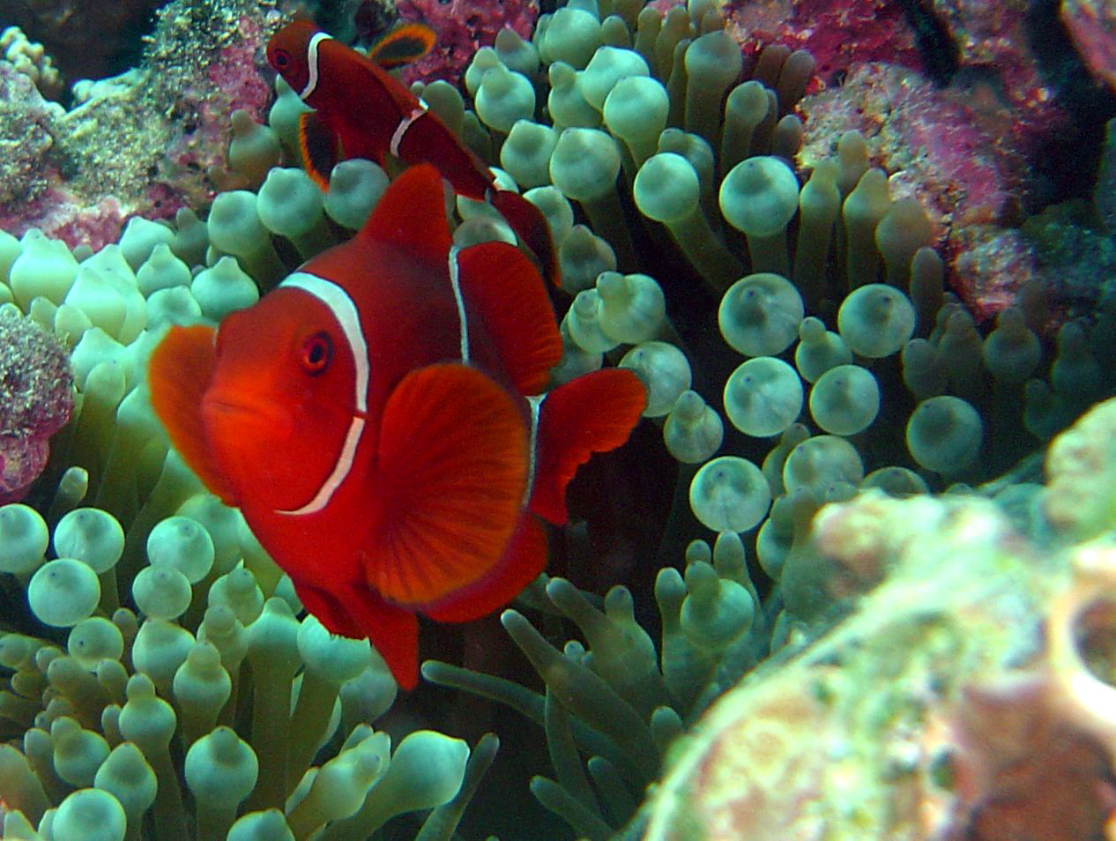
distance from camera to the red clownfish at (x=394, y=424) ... 26.6 cm
